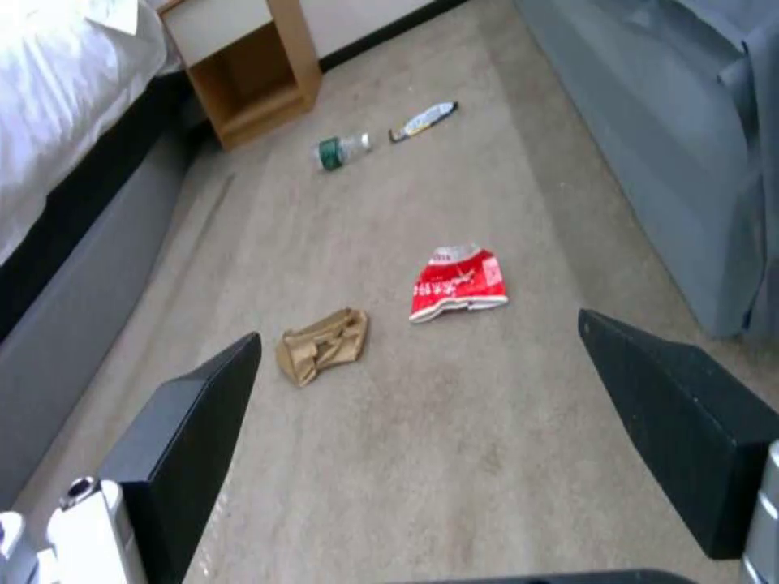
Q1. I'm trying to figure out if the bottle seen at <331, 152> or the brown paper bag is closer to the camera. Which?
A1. the brown paper bag

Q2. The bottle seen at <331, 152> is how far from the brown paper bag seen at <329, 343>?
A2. around 56.8 cm

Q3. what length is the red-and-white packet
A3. around 14.8 cm

